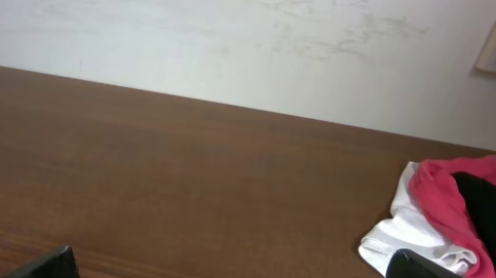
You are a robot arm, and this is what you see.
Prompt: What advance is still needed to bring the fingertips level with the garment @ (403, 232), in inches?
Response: 8.6 inches

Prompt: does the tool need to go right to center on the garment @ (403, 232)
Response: yes

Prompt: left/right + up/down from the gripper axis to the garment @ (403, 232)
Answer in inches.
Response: right: 7.3 inches; down: 6.6 inches

